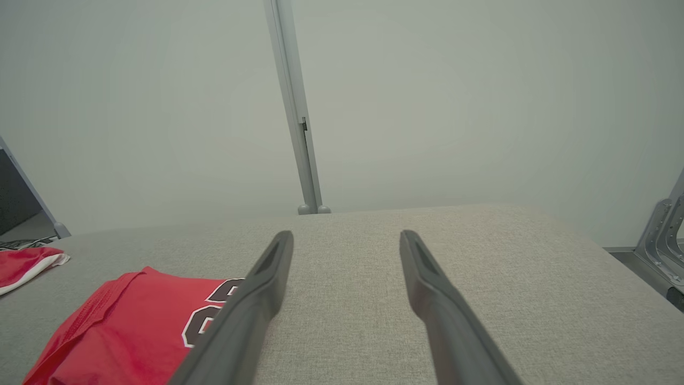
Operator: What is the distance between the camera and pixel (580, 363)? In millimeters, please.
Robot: 210
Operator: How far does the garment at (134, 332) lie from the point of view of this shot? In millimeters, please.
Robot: 248
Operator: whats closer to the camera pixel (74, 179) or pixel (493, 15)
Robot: pixel (493, 15)
